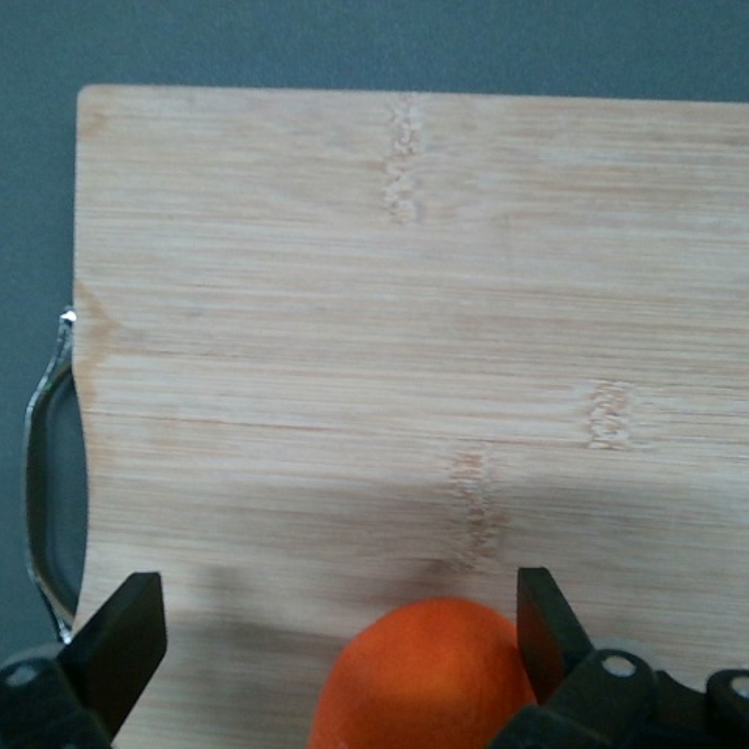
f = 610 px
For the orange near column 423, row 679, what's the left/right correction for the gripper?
right by 0.020 m
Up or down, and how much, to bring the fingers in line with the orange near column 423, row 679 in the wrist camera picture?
down by 0.003 m
